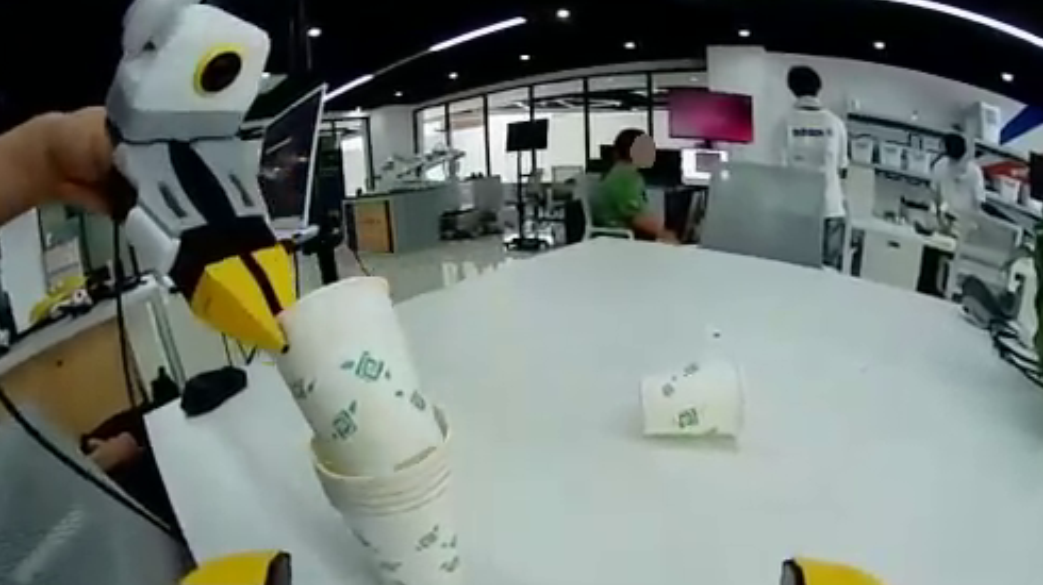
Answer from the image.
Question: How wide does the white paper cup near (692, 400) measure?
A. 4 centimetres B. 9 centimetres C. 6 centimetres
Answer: C

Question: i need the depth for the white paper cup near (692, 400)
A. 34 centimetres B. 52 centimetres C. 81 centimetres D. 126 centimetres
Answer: A

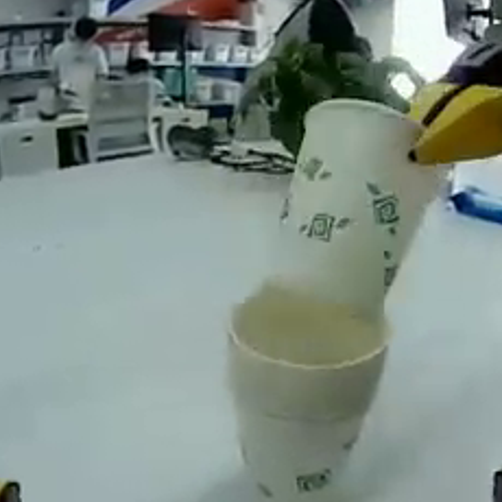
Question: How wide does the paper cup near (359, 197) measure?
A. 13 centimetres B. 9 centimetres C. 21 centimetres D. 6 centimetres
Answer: D

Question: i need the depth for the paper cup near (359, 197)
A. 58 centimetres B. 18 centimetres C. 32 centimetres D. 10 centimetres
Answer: B

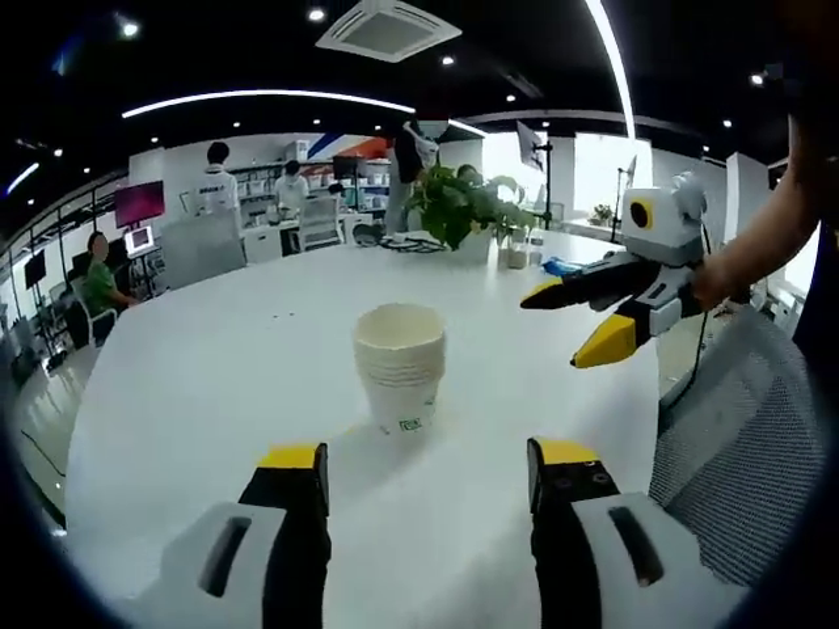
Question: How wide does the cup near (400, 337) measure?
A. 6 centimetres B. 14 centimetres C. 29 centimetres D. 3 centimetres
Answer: A

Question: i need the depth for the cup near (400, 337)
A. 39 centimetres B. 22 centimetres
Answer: B

